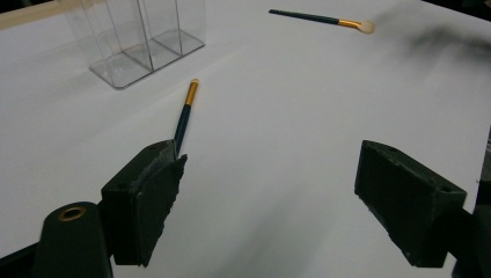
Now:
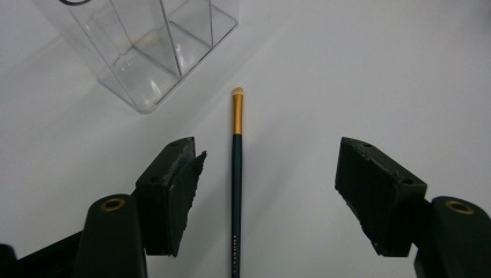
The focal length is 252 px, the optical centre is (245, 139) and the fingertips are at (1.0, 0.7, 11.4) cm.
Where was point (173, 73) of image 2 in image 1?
[147, 68]
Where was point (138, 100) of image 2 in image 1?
[116, 81]
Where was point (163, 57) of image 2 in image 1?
[142, 58]
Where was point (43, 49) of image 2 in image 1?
[56, 49]
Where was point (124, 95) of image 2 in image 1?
[107, 77]
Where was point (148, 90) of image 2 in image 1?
[126, 76]
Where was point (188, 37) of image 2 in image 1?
[165, 49]
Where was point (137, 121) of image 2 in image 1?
[111, 95]
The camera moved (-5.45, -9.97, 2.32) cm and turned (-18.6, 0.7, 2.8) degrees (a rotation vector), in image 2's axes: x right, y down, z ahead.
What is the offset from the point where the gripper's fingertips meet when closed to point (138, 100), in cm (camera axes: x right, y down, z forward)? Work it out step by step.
Same point in image 1: (116, 81)
Lens distortion: small
With the camera's turn undone = (116, 81) rotated by (18.6, -0.7, -2.8) degrees = (88, -9)
Shift in y = -9 − 100 = -109 px
Pixels from centre = -9 − 139 = -148 px
Depth = (focal length × move down − pixels from centre × move ahead) / shift = (252 × (-9.97) − (-148) × 2.32) / (-109) = (-2512.44 − (-343.36)) / (-109) = -2169.08 / (-109) = 19.9 cm
Right of the camera = (x − centre x) × depth / focal length = (138 − 245) × 19.9 / 252 = -8.4 cm
Down from the camera = (y − centre y) × depth / focal length = (100 − 139) × 19.9 / 252 = -3.1 cm
Offset = (right, down, depth) − fingertips = (-8.4, -3.1, 19.9) − (1.0, 0.7, 11.4) = (-9.4, -3.8, 8.5) cm
Is that point where the fingertips would close? no
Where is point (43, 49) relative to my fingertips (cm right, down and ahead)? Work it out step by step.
Same point in image 1: (56, 49)
Lens distortion: small
With the camera's turn undone = (56, 49) rotated by (18.6, -0.7, -2.8) degrees = (7, -49)
Shift in y = -49 − 49 = -98 px
Pixels from centre = -49 − 139 = -188 px
Depth = (focal length × move down − pixels from centre × move ahead) / shift = (252 × (-9.97) − (-188) × 2.32) / (-98) = (-2512.44 − (-436.16)) / (-98) = -2076.28 / (-98) = 21.2 cm
Right of the camera ≈ -17.2 cm
Down from the camera ≈ -7.6 cm
Offset = (right, down, depth) − fingertips = (-17.2, -7.6, 21.2) − (1.0, 0.7, 11.4) = (-18.2, -8.3, 9.8) cm
Is that point where the fingertips would close? no
